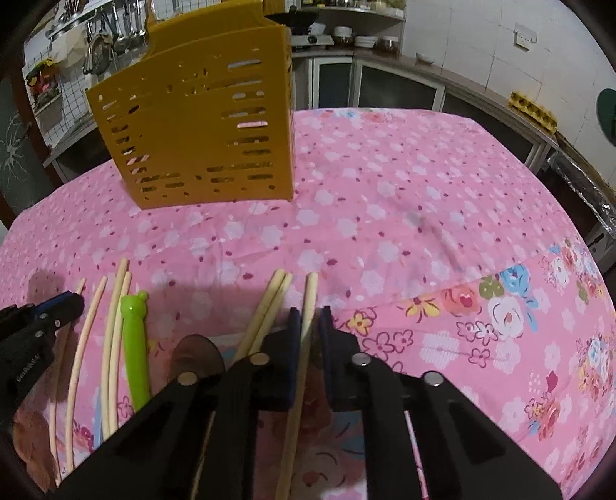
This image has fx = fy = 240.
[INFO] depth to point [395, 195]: 184 mm.
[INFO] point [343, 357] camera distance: 81 mm.
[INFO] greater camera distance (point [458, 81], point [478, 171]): Point [458, 81].
